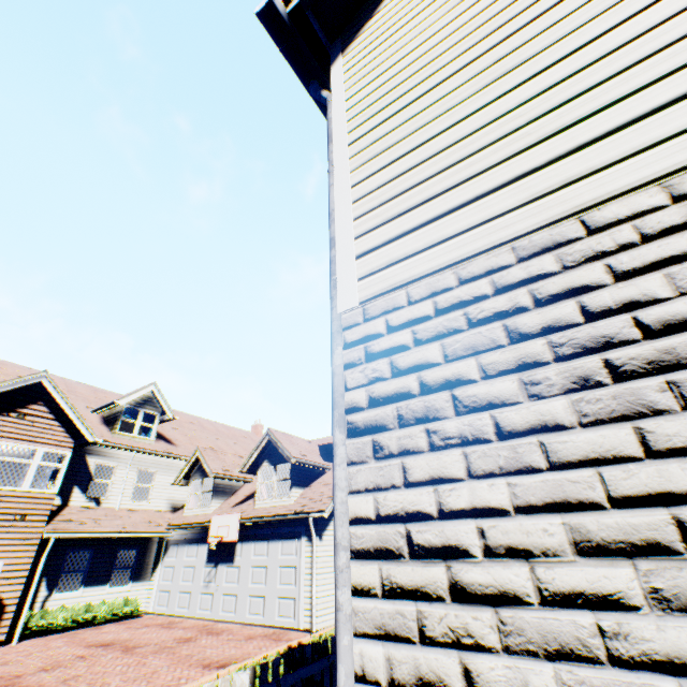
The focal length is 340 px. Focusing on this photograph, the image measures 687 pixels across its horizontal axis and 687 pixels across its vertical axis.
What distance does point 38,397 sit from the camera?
1398 cm

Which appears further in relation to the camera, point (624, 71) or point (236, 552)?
point (236, 552)

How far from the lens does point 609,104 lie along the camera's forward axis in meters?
1.52

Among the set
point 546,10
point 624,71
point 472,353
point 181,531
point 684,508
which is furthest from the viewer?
point 181,531

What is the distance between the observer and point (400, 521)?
130cm

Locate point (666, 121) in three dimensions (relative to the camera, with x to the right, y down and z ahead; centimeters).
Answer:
(127, -87, 135)

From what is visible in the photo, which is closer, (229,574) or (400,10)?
(400,10)

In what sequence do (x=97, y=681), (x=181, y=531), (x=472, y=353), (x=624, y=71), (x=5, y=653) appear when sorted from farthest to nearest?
(x=181, y=531), (x=5, y=653), (x=97, y=681), (x=624, y=71), (x=472, y=353)

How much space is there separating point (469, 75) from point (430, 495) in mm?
2461

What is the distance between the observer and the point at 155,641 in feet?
36.3

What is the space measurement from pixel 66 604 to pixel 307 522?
34.1ft

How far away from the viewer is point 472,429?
4.22 feet

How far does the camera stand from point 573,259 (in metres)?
1.33

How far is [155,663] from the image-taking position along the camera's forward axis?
8969 mm

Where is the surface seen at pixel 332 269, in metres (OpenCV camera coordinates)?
(-0.07, -0.47, 2.21)

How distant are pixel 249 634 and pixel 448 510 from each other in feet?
45.7

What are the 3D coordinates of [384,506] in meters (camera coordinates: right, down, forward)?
(0.16, 0.64, 1.35)

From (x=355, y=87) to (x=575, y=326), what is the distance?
287 centimetres

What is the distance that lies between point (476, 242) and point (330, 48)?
11.1 feet

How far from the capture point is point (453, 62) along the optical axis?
2312 millimetres

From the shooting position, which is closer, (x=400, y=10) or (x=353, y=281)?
(x=353, y=281)

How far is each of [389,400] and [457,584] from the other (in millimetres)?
693

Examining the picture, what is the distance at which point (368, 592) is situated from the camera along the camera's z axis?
1.26m
